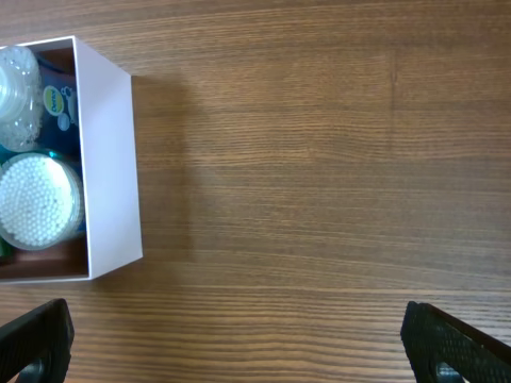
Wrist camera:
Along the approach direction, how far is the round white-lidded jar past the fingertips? about 178 millimeters
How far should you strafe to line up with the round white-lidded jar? 174 millimeters to the left
